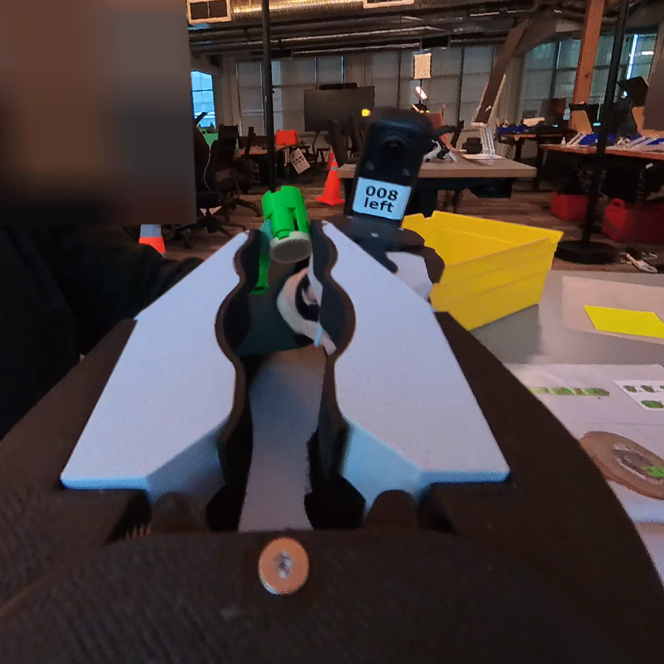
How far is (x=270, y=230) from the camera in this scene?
0.472 feet

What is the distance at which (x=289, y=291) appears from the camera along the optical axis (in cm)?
37.4

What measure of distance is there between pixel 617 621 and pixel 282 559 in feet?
0.127

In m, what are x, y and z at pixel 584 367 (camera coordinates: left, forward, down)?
(-0.252, 0.475, 0.027)

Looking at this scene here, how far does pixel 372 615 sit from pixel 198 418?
0.038m

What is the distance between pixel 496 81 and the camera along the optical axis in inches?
74.83

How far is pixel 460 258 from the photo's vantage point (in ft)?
2.319

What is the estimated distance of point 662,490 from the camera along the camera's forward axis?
1.072 ft

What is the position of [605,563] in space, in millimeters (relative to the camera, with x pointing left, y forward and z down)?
(-34, 63, 28)

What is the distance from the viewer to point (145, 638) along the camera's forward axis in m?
0.048

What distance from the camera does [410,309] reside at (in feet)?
0.325

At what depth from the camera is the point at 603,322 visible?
22.60 inches

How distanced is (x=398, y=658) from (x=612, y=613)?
2.7cm

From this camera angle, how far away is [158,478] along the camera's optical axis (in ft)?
0.215

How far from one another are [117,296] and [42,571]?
43.8 cm

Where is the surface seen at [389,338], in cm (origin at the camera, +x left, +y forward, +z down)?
(-1.1, 9.1, 0.0)
